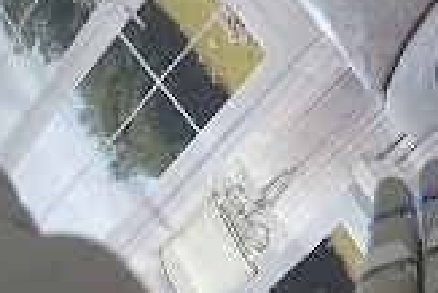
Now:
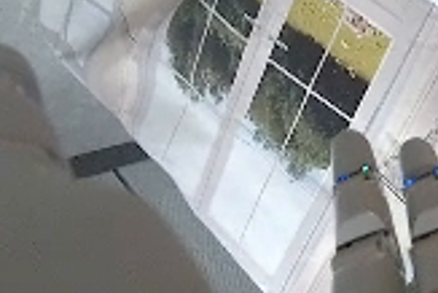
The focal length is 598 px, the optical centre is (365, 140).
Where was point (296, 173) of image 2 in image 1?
[119, 172]
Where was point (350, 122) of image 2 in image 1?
[198, 133]
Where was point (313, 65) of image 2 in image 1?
[170, 56]
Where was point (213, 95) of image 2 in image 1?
[42, 53]
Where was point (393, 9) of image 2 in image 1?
[277, 22]
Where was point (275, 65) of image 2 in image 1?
[125, 42]
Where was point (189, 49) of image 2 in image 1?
out of view
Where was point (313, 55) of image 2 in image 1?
[173, 43]
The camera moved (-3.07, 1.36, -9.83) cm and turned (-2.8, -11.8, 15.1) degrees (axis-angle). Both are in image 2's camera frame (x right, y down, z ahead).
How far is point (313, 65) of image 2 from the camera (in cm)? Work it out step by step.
Match in image 1: (170, 56)
Lens distortion: small, but non-square pixels can throw off triangulation
Depth by eye ≈ 83.6 cm
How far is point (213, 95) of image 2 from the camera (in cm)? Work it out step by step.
Match in image 1: (42, 53)
Lens distortion: small, but non-square pixels can throw off triangulation
Depth by eye ≈ 92.8 cm
